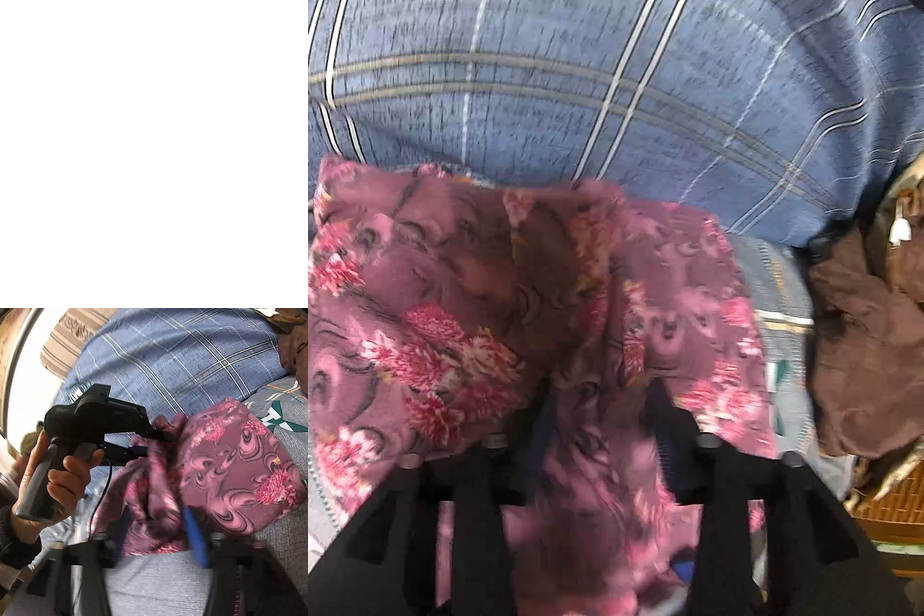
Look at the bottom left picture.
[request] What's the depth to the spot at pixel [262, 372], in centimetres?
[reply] 19.5 centimetres.
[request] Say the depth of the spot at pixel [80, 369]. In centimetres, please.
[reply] 36.9 centimetres.
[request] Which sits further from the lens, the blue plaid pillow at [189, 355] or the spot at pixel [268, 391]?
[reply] The blue plaid pillow at [189, 355].
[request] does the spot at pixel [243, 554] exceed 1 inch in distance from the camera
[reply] Yep.
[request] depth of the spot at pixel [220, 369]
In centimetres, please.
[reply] 23.7 centimetres.
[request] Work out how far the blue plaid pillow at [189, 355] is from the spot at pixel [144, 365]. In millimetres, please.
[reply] 111 millimetres.
